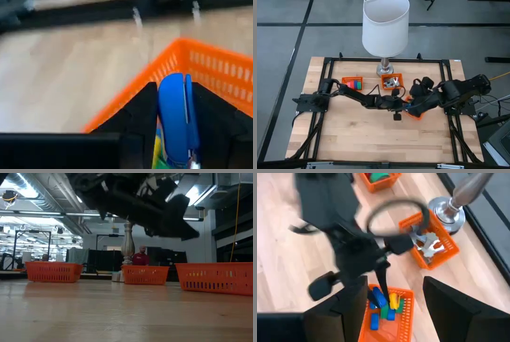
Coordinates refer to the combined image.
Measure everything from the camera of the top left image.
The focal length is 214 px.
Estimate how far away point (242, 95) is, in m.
0.23
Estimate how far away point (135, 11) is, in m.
0.41
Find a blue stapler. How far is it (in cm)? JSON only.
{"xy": [174, 115], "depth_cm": 8.5}
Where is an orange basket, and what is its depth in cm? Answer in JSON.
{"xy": [239, 76], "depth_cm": 21.8}
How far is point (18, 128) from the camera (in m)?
0.27
